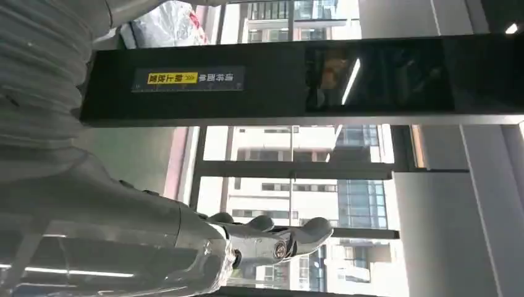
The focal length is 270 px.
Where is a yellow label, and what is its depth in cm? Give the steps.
Pixel: (177, 77)
Edge pixels: (147, 79), (197, 77)
Size in the image = √((197 - 147)² + (79 - 77)²) = 50 px
Actual size ≈ 9.2 cm
Distance = focal length × actual size / size in the image = 270 × 9.2 / 50 = 49.7 cm
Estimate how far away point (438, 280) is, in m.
2.241
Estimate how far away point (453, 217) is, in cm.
237.6
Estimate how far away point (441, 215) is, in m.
2.397
